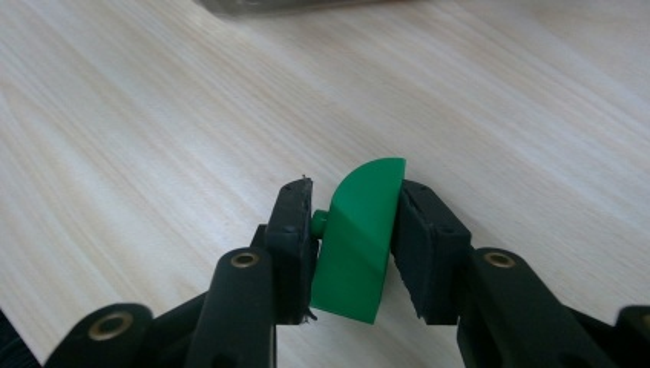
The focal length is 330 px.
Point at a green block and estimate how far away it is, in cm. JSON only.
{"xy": [354, 227], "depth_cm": 9.3}
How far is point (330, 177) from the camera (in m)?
0.135
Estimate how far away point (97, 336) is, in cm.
5.3
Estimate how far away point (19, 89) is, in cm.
17.2
